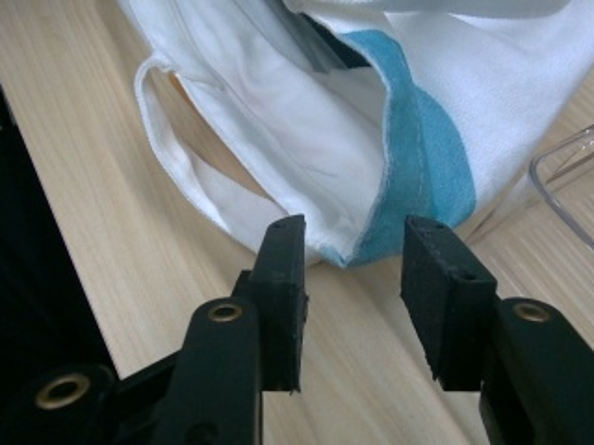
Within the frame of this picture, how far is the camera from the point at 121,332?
0.176 metres

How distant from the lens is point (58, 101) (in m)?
0.234

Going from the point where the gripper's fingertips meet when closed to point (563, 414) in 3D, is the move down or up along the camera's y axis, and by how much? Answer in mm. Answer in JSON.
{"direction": "down", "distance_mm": 18}

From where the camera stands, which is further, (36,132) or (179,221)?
(36,132)

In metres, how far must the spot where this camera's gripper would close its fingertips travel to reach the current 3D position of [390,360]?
0.083

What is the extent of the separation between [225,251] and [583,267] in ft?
0.571

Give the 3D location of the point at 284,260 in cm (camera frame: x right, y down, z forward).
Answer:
(-0.2, 0.8, 8.2)

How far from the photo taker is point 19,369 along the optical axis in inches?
9.65

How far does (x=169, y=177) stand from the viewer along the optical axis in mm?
211

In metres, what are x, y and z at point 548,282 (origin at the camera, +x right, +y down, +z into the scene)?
(0.120, 0.029, 0.185)

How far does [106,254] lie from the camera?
0.192m

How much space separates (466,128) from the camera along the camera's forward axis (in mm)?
155

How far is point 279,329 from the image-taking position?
0.075 meters

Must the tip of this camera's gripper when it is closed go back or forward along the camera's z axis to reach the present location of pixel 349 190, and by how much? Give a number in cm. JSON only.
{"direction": "forward", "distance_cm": 7.5}

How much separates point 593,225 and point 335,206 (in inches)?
5.43

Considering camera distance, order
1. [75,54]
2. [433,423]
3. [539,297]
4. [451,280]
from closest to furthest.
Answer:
[451,280] < [433,423] < [539,297] < [75,54]

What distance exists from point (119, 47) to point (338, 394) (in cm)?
23.6

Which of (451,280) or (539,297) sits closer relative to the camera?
(451,280)

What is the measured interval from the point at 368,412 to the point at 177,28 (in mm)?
213

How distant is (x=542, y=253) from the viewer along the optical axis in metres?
0.192

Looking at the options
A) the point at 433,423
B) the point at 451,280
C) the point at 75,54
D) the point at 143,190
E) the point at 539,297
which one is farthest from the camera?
the point at 75,54

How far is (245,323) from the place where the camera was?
6.7 cm

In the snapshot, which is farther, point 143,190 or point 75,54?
point 75,54

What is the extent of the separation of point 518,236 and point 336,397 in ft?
0.392

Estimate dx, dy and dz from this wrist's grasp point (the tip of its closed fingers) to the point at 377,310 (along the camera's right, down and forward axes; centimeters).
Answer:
(2.1, 3.3, 6.8)

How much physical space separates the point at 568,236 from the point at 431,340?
16.2 cm

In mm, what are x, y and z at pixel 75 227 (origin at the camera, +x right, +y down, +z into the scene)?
(-106, 2, 199)
